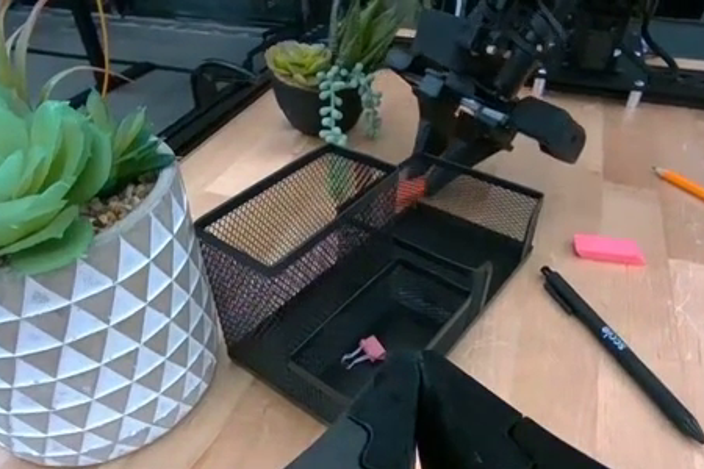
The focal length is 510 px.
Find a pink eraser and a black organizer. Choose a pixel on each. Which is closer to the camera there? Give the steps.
Pink eraser: pixel (601, 249), depth: about 37.1 cm
Black organizer: pixel (396, 266), depth: about 31.4 cm
Compare the depths: 31.4 < 37.1
Answer: black organizer
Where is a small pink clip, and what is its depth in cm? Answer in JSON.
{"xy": [371, 352], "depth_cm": 29.7}
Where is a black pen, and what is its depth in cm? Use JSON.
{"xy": [570, 299], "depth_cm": 33.1}
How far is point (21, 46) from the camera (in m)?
0.21
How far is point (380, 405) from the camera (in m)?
0.08
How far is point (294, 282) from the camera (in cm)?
23.1
